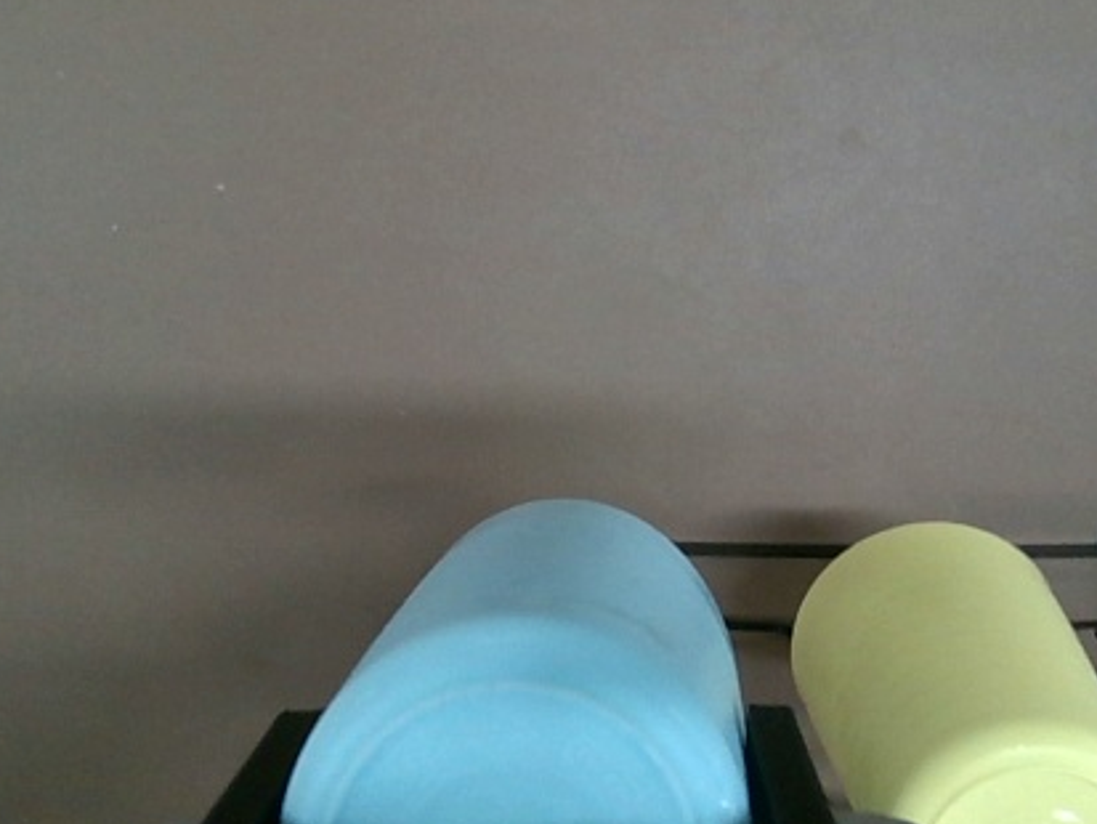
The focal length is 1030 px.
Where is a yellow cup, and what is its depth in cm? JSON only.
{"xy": [968, 697], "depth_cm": 21.8}
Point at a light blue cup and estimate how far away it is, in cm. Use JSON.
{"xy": [513, 777], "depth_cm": 12.7}
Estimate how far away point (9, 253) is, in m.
0.361
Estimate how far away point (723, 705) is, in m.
0.147
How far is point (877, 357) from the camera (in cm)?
36.3
